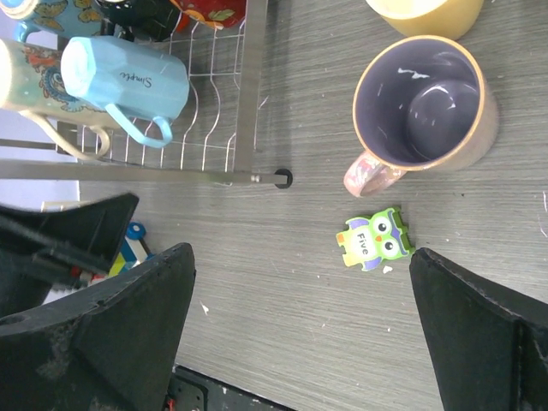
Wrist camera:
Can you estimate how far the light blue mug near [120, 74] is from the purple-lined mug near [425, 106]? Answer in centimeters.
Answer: Roughly 30.4 cm.
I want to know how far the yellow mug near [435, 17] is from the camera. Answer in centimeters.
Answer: Roughly 25.5 cm.
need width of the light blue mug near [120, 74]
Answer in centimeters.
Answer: Roughly 8.0 cm.
